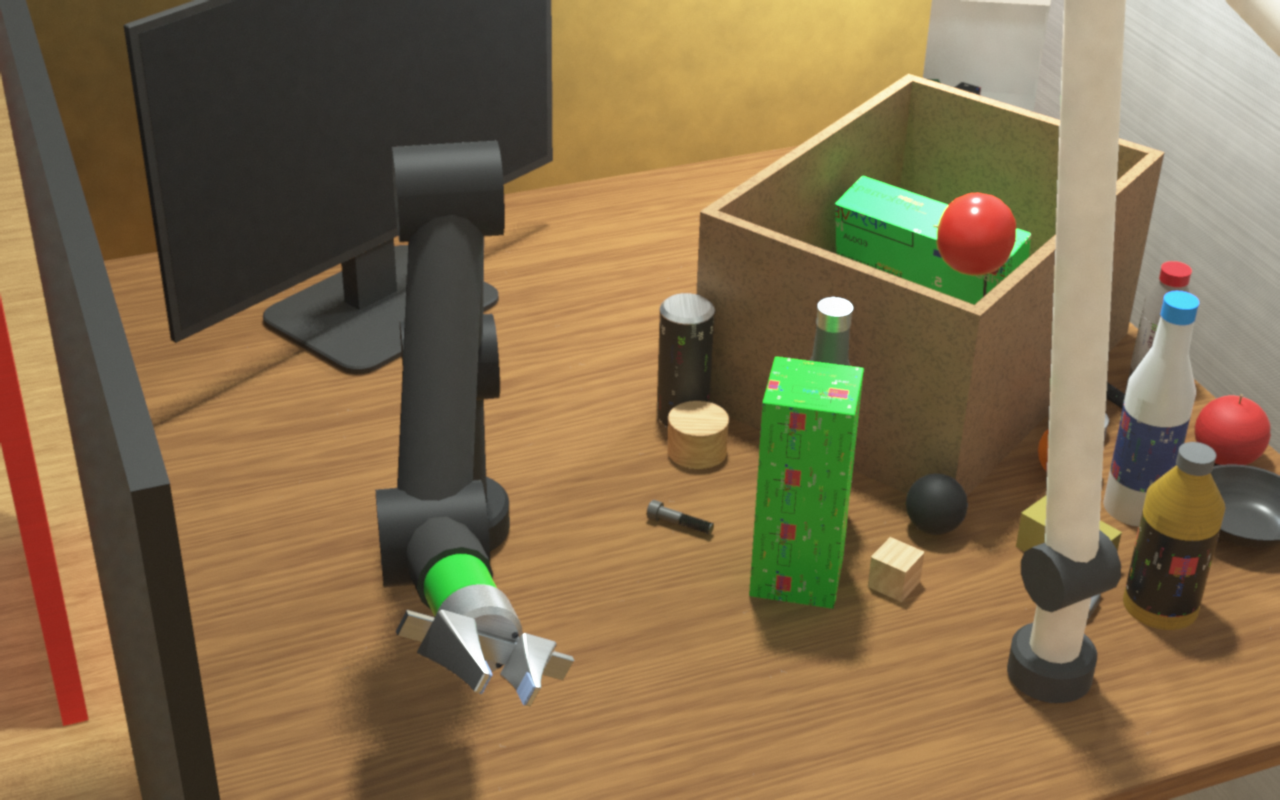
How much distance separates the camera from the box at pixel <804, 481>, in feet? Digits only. 5.0
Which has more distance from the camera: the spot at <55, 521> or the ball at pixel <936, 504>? spot at <55, 521>
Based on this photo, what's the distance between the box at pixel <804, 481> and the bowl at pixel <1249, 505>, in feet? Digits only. 1.6
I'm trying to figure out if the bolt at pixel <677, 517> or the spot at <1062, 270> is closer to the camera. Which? spot at <1062, 270>
